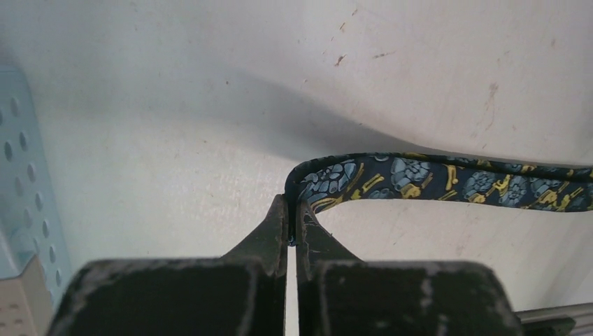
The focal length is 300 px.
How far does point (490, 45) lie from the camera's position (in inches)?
9.34

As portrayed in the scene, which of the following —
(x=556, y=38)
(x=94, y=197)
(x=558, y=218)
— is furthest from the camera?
(x=558, y=218)

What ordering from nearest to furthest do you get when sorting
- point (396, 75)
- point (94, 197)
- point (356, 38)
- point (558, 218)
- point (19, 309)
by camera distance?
point (19, 309)
point (94, 197)
point (356, 38)
point (396, 75)
point (558, 218)

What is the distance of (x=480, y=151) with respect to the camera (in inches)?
10.98

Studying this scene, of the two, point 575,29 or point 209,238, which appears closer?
point 209,238

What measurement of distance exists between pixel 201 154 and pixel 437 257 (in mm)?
266

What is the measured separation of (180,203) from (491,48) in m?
0.262

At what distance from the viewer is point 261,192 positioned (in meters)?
0.209

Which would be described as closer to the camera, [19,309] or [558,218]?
[19,309]

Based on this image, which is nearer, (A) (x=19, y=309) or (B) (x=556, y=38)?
(A) (x=19, y=309)

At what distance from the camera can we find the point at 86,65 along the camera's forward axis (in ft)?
0.480

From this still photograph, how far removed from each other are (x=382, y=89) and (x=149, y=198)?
0.562 feet

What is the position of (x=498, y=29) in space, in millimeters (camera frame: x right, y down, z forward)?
(158, -109, 234)

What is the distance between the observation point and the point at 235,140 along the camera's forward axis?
0.189 meters

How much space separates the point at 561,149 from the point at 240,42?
0.362 meters

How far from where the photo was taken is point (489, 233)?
33.7 cm

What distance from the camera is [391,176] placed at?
0.221 m

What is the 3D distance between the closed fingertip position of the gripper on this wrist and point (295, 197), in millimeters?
9

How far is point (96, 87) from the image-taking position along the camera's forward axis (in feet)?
0.496

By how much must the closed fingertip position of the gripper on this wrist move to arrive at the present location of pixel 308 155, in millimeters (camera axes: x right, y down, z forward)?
(10, -27, 63)

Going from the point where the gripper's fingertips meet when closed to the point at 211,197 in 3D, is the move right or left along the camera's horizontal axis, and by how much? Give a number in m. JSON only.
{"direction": "left", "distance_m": 0.054}

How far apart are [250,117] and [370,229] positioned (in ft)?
0.486

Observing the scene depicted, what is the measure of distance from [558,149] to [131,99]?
0.409 m

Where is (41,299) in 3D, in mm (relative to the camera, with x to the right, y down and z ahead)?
(-90, 46, 105)

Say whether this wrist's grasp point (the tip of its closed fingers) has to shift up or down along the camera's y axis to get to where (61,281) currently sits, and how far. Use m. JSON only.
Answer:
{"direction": "down", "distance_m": 0.043}

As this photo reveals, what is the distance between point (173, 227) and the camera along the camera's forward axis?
19.4 cm

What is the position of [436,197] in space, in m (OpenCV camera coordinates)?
(0.117, 0.025, 0.255)
